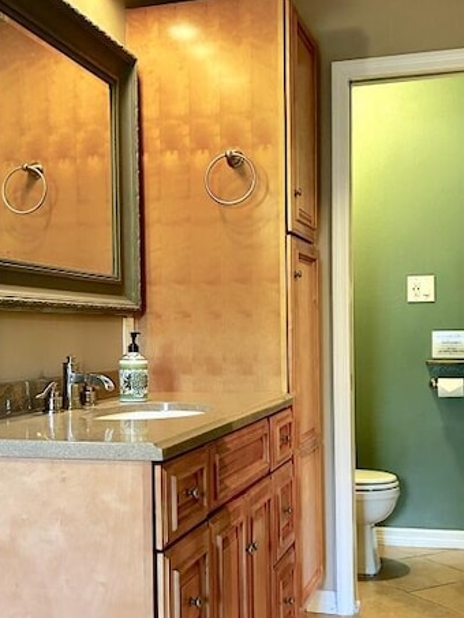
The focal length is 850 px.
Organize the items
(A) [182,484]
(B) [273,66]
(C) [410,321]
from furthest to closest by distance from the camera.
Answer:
(C) [410,321], (B) [273,66], (A) [182,484]

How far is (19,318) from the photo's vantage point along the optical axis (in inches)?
84.1

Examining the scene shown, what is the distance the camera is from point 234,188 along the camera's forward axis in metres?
2.76

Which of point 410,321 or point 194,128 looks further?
point 410,321

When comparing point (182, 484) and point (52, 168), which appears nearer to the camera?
point (182, 484)

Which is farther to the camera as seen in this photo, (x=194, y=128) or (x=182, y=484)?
(x=194, y=128)

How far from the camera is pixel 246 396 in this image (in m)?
2.64

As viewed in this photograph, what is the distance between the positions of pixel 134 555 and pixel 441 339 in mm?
2796

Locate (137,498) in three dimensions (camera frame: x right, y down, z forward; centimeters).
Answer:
(-17, 35, 155)

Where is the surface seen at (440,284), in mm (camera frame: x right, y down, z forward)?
(995, -116, 4078)

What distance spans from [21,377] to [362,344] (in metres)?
2.37

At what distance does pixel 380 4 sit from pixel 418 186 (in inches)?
44.3

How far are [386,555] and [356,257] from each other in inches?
56.6

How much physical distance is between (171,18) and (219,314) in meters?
0.99

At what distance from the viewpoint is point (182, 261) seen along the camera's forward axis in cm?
281

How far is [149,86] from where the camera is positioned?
9.38 ft

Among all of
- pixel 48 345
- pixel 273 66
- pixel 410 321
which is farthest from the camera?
pixel 410 321

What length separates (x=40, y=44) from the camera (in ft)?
7.50

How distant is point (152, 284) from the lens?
2839 millimetres

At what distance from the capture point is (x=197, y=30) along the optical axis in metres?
2.81

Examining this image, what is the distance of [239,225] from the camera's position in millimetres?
2748

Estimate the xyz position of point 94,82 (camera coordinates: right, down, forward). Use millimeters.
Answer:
(-418, -688, 2602)

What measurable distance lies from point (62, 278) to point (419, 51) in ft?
5.35
